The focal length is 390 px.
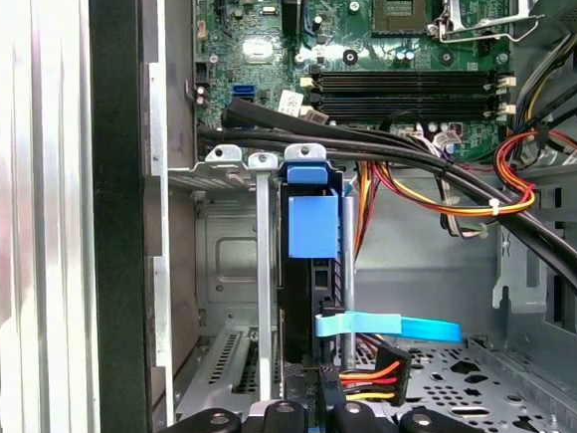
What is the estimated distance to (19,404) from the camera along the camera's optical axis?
32.5cm

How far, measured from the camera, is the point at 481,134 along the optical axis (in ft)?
1.011

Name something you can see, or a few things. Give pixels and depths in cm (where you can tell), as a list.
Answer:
- blue data cable (387,326)
- power plug (396,374): 17.4 cm
- disk (312,226): 16.6 cm
- drive cage (223,271): 32.0 cm

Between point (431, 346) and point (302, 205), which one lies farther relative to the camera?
point (431, 346)

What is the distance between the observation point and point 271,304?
0.171 meters

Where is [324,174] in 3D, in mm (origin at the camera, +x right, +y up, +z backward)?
(15, 17, -161)

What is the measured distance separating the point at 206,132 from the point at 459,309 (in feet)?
0.809

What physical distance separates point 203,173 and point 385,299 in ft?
0.663

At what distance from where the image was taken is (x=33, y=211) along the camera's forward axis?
1.057 feet

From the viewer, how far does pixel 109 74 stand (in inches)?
5.85

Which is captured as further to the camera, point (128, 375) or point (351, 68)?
point (351, 68)

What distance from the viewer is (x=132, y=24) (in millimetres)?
149

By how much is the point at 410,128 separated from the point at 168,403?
23.7 centimetres

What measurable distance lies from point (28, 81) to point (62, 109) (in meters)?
0.036

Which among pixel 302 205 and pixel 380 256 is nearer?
pixel 302 205

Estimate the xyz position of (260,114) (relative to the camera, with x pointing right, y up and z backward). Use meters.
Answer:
(-0.017, 0.061, -0.240)

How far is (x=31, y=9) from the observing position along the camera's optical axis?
0.320 meters

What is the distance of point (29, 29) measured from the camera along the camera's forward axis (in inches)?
12.62
